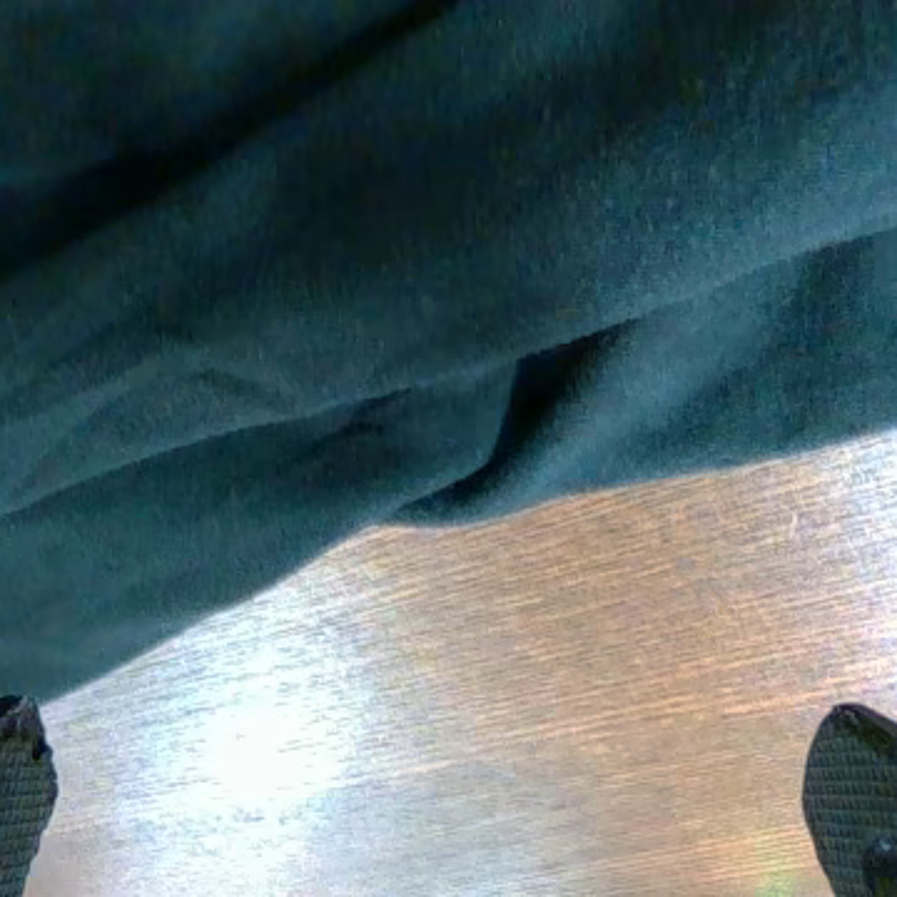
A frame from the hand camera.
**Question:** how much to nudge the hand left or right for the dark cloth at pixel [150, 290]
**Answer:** The lateral shift required before the jaws line up with the dark cloth is 55 millimeters left.

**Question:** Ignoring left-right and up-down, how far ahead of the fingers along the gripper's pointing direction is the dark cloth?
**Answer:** Only counting the approach direction, the dark cloth is forward of the fingertip plane by 85 millimeters.

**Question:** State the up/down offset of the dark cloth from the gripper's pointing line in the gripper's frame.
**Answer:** The tool-frame vertical offset from the gripper line to the dark cloth comes out to 33 millimeters up.

